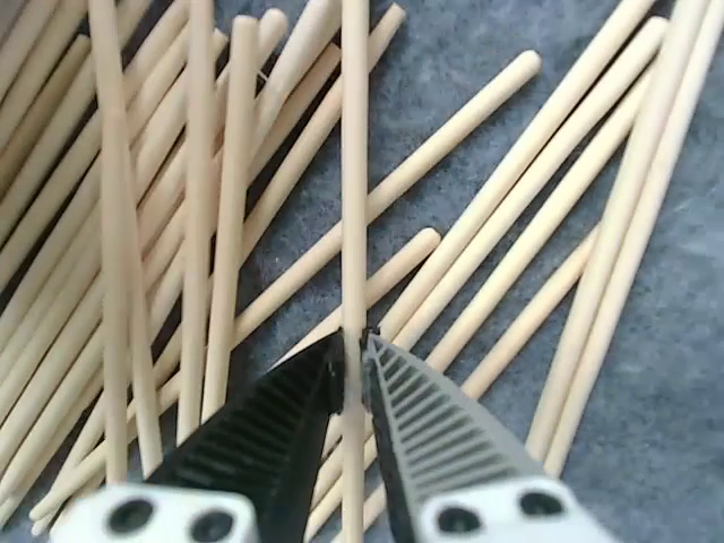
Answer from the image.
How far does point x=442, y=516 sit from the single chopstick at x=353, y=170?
approx. 7.9 cm
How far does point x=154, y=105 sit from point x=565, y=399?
approx. 13.0 cm
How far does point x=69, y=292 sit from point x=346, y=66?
approx. 9.5 cm
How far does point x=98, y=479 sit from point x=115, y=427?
approx. 2.5 cm
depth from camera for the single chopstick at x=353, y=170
approx. 12.3 cm
